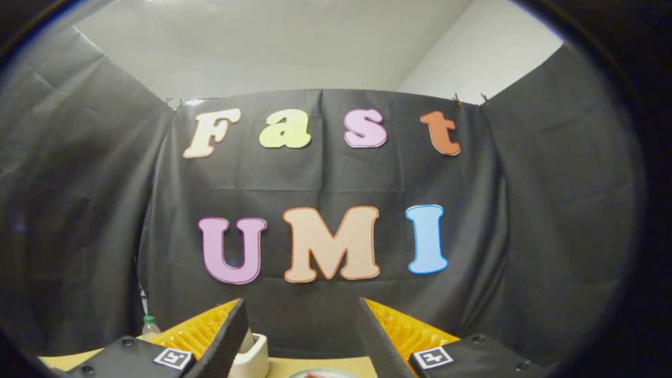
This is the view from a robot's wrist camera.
[INFO] dist the white box-like holder at <249, 370> to the spot at <357, 343>: 48.2 centimetres
[INFO] pixel of the green cap: <148, 319>
[INFO] depth of the spot at <317, 109>: 108.4 centimetres
